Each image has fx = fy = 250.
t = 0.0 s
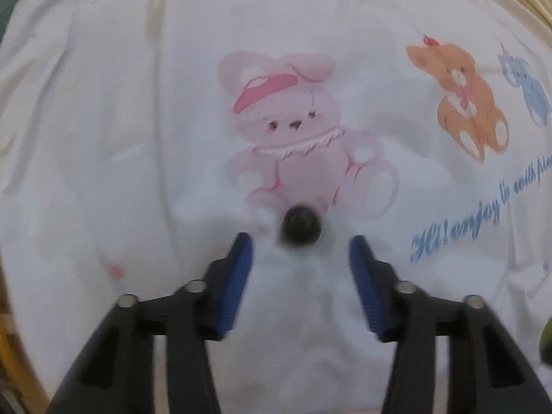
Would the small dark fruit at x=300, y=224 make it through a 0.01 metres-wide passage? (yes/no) no
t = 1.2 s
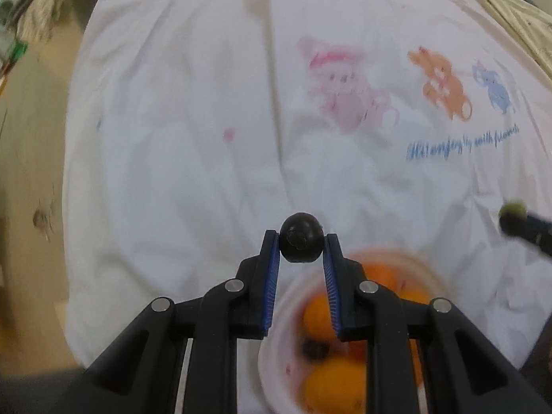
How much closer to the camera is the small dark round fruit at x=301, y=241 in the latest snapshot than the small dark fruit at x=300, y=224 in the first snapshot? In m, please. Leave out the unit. 0.027
